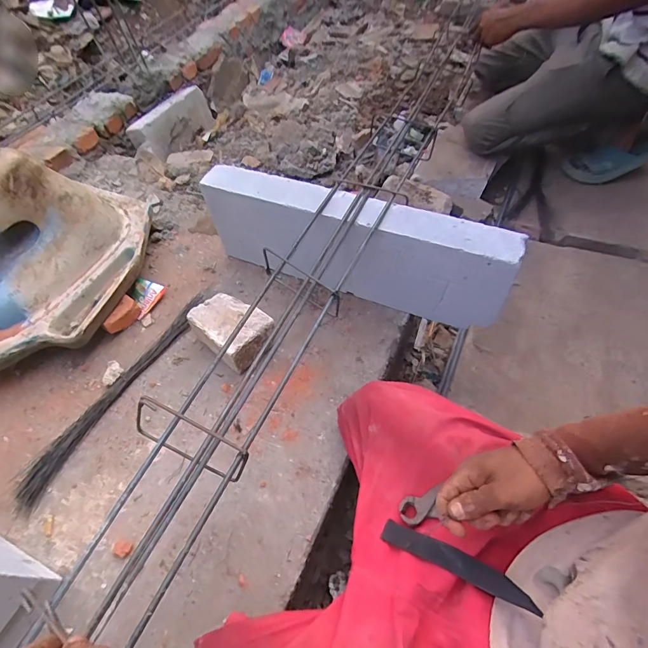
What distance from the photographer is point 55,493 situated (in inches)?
25.13

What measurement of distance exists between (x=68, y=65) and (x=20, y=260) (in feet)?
4.125

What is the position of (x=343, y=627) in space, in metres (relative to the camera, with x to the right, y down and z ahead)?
(0.020, 0.316, 0.409)

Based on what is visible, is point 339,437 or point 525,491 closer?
point 525,491

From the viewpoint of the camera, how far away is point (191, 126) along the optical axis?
1.355m

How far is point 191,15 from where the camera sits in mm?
1798

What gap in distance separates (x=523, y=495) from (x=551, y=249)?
91.3 cm

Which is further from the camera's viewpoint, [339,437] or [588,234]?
[588,234]

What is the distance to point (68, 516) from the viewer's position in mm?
617

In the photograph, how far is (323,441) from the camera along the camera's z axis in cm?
65.6

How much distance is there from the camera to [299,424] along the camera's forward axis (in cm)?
67.8

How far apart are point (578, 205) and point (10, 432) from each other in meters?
1.440

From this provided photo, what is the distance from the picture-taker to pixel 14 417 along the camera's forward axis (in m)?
0.722

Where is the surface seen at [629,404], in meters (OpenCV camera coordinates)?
(0.631, 0.166, 0.814)

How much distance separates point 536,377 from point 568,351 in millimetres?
114

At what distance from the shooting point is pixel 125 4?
1667mm

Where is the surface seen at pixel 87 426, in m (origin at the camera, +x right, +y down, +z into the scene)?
(-0.413, 0.179, 0.687)

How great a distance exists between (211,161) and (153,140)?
218mm

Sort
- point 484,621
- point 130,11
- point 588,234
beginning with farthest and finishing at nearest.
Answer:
point 130,11 > point 588,234 > point 484,621

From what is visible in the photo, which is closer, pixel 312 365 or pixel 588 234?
pixel 312 365

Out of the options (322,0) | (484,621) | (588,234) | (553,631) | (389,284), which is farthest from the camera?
(322,0)

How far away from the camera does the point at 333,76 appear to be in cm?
146.0

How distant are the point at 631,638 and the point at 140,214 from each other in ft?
3.392
